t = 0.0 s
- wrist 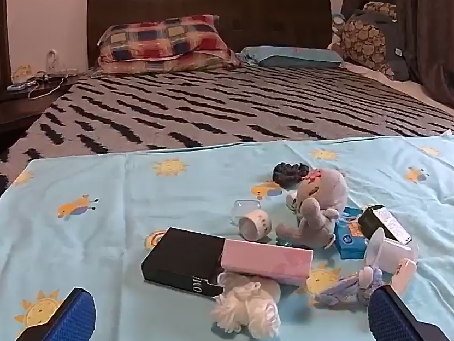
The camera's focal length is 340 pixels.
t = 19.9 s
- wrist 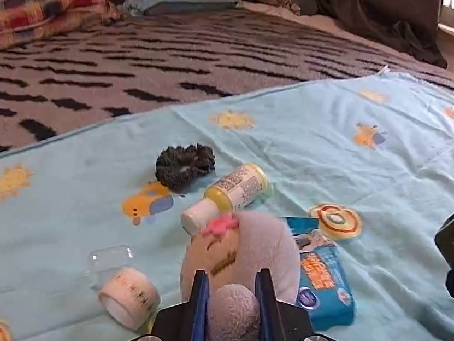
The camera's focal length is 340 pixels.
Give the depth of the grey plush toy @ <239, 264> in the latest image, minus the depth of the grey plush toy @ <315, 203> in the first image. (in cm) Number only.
-20.7
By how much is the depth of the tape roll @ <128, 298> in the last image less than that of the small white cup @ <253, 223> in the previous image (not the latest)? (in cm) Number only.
19.8
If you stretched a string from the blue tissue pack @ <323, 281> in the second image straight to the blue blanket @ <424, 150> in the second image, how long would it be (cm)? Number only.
28.0
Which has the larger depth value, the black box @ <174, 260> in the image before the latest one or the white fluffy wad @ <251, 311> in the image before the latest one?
black box
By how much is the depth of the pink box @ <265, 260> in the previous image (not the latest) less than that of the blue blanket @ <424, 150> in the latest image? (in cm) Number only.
11.2
